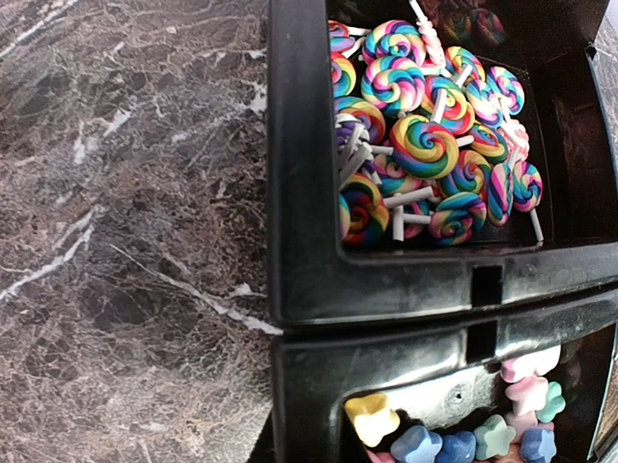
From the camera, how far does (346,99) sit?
11.8cm

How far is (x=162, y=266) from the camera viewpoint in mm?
168

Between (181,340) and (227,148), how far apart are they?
111 millimetres

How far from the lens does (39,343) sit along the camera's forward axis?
0.15m

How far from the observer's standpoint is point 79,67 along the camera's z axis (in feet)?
0.54

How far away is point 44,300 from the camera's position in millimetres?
151

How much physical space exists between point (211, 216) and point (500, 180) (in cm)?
14.6

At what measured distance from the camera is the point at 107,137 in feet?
0.55

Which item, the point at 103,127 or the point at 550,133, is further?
the point at 103,127

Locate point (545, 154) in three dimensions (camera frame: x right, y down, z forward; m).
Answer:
(0.136, -0.044, 0.147)

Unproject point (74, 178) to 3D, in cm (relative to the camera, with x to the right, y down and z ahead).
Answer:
(-13.2, -3.1, 16.1)

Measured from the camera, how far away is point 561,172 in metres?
0.14

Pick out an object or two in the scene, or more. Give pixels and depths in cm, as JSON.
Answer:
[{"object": "black tray", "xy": [309, 280], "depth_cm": 4.7}]

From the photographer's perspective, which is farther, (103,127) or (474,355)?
(103,127)

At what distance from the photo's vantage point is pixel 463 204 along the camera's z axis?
123 mm

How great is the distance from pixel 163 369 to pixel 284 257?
156 mm

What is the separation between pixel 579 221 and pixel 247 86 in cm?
20.4

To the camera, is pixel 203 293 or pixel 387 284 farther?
pixel 203 293
